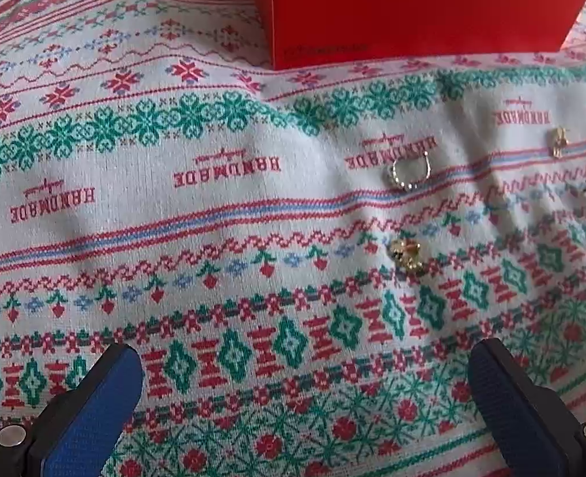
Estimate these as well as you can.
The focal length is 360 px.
point (336,57) observed depth: 19.5 centimeters
distance from camera to point (368,446): 11.6 centimeters
range to point (511,382): 8.5 centimeters
